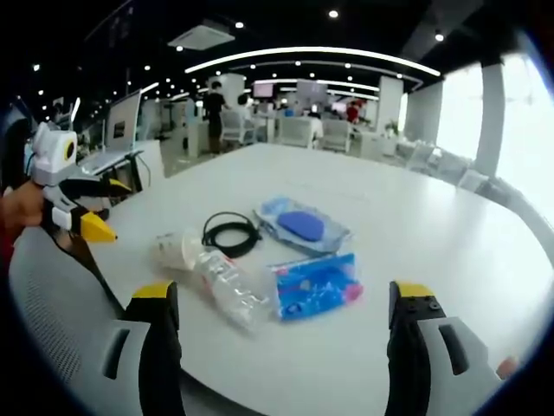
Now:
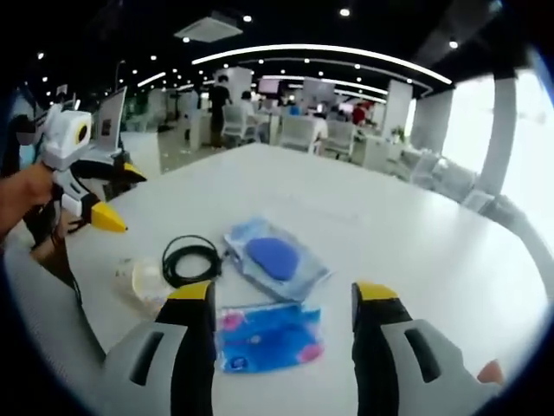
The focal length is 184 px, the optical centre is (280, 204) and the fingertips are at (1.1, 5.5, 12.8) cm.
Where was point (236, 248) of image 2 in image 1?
[269, 220]
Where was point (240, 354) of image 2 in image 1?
[293, 301]
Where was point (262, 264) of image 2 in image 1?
[294, 231]
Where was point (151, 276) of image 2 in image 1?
[199, 245]
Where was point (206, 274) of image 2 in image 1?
[246, 242]
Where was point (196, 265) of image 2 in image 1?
[234, 237]
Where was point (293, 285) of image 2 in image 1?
[325, 243]
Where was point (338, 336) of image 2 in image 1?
[372, 282]
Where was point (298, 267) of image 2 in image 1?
[325, 230]
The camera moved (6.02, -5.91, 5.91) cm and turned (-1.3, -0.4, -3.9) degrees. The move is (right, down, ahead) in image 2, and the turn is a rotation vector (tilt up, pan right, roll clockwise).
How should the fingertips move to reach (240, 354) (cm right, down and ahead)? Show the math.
Same point in image 1: (293, 301)
Lens distortion: too large to triangulate
Depth ≈ 16.8 cm
Right of the camera ≈ -5.0 cm
Down from the camera ≈ 18.6 cm
From the fingertips = (right, down, depth) − fingertips = (-5.0, 18.6, 16.8) − (1.1, 5.5, 12.8) = (-6.1, 13.1, 4.0) cm
Is that point where the fingertips would close? no
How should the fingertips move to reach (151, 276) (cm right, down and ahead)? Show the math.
Same point in image 1: (199, 245)
Lens distortion: too large to triangulate
Depth ≈ 22.0 cm
Right of the camera ≈ -20.2 cm
Down from the camera ≈ 11.4 cm
From the fingertips = (right, down, depth) − fingertips = (-20.2, 11.4, 22.0) − (1.1, 5.5, 12.8) = (-21.3, 5.9, 9.2) cm
Is that point where the fingertips would close? no
